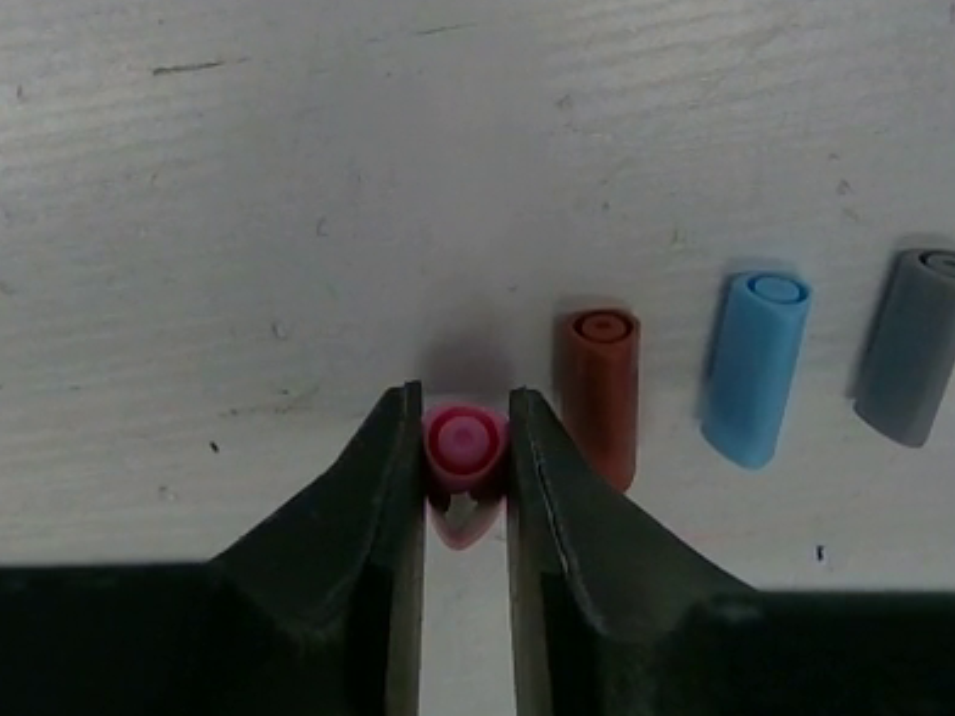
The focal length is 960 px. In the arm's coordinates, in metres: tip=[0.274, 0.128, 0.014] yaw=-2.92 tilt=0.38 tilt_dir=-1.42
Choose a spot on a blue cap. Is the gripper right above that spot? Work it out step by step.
Blue cap: pixel (766, 303)
Where the gripper would land: (466, 371)
Gap right in the image ~ 0.046 m
Gap up in the image ~ 0.012 m
Image right, in the arm's axes = (cos(yaw), sin(yaw)) = (cos(-2.92), sin(-2.92)) = (-0.976, -0.220)
Image up, in the arm's axes = (-sin(yaw), cos(yaw)) = (0.220, -0.976)
Move = gap right * image right + gap up * image up = 0.046 * (-0.976, -0.220) + 0.012 * (0.220, -0.976) = (-0.042, -0.022) m
Goal = tip + move = (0.274, 0.128) + (-0.042, -0.022) = (0.232, 0.106) m
Length of the move = sqrt((-0.042)**2 + (-0.022)**2) = 0.047 m
Lined up (within 0.02 m)? 0.047 >= 0.02, so no
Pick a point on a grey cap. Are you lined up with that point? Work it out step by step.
Grey cap: pixel (934, 283)
Where the gripper would land: (466, 371)
Gap right in the image ~ 0.071 m
Gap up in the image ~ 0.015 m
Image right, in the arm's axes = (cos(yaw), sin(yaw)) = (cos(-2.92), sin(-2.92)) = (-0.976, -0.220)
Image up, in the arm's axes = (-sin(yaw), cos(yaw)) = (0.220, -0.976)
Move = gap right * image right + gap up * image up = 0.071 * (-0.976, -0.220) + 0.015 * (0.220, -0.976) = (-0.066, -0.030) m
Goal = tip + move = (0.274, 0.128) + (-0.066, -0.030) = (0.208, 0.098) m
Length of the move = sqrt((-0.066)**2 + (-0.030)**2) = 0.072 m
Lined up (within 0.02 m)? 0.072 >= 0.02, so no
